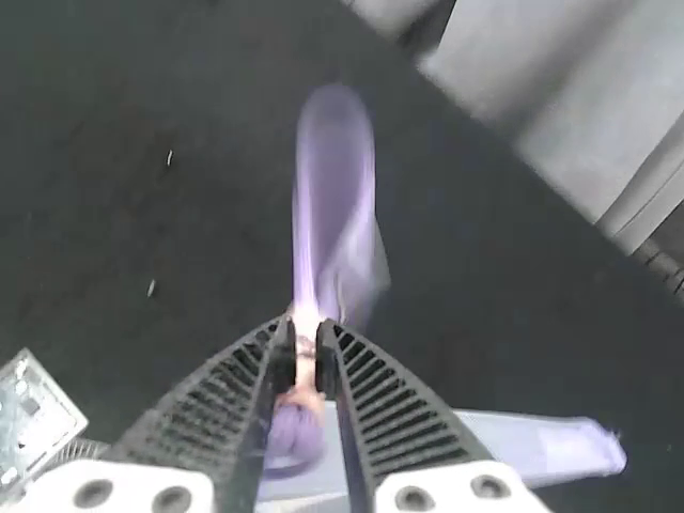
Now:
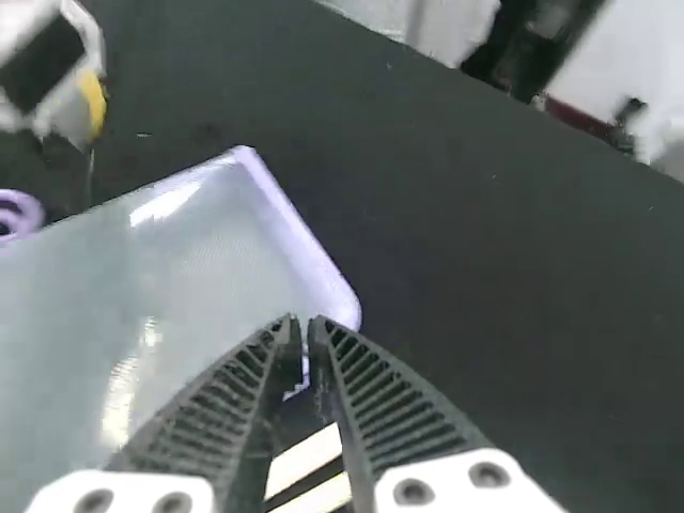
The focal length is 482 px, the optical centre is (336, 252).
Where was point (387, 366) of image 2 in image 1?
on the gripper
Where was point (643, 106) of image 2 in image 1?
out of view
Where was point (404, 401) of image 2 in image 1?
on the gripper
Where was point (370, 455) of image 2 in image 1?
on the gripper
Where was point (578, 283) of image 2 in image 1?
out of view
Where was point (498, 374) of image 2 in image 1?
out of view
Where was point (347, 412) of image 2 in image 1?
on the gripper
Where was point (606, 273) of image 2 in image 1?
out of view
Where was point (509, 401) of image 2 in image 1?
out of view
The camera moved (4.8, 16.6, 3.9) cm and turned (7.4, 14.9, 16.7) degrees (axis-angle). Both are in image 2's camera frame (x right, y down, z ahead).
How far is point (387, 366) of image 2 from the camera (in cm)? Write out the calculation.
Match in image 1: it moves with the camera, so can't triangulate
Depth by eye ≈ 10.9 cm
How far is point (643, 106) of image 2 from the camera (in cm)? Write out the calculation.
Match in image 1: out of view, so can't triangulate
Depth by eye ≈ 130.9 cm
